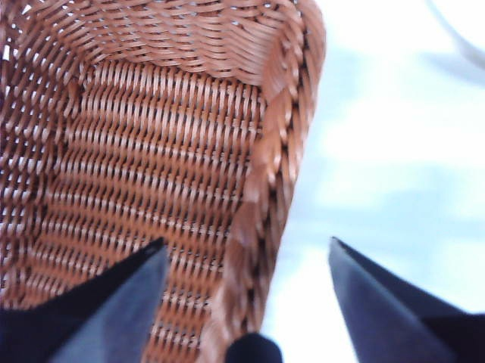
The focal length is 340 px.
Which way to the brown wicker basket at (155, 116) from the tool tip, left or right? -> Left.
What is the forward (approach-axis) distance from the jaw tips to the brown wicker basket? -> About 4.7 inches.
